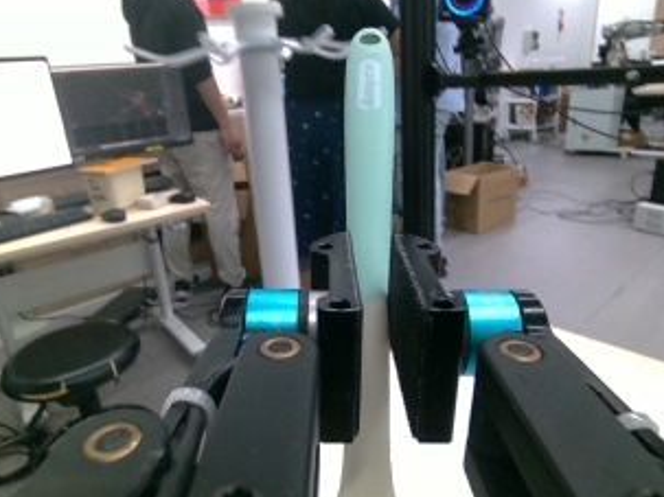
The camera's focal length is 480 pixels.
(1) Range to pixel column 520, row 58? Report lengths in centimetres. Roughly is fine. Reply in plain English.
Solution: The range from the camera to pixel column 520, row 58 is 495 centimetres.
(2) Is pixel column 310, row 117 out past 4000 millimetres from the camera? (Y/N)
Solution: N.
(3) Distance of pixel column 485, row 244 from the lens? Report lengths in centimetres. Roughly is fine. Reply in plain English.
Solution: Looking through the camera, pixel column 485, row 244 is about 288 centimetres away.
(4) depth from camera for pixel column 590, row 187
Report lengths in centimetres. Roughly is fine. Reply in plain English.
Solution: The distance between the lens and pixel column 590, row 187 is 394 centimetres.
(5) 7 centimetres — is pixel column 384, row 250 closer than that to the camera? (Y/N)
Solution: N.
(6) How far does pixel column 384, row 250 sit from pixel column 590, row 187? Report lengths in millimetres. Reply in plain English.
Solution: distance from pixel column 590, row 187 to pixel column 384, row 250 is roughly 4416 millimetres
